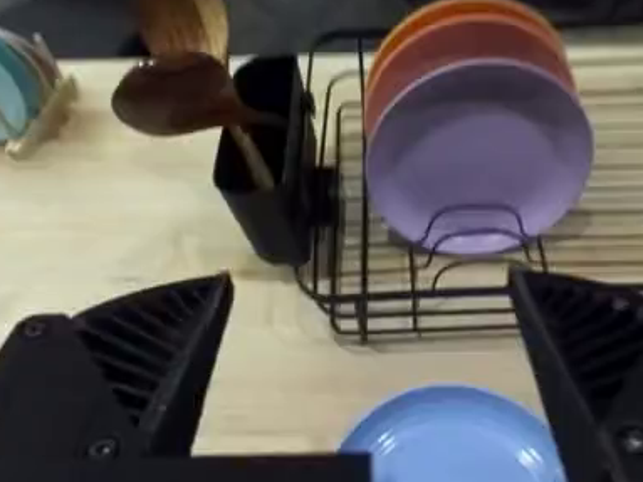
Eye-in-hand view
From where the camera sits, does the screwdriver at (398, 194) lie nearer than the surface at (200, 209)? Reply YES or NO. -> I don't see a screwdriver.
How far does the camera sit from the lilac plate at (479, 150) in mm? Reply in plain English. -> 484 millimetres, roughly.
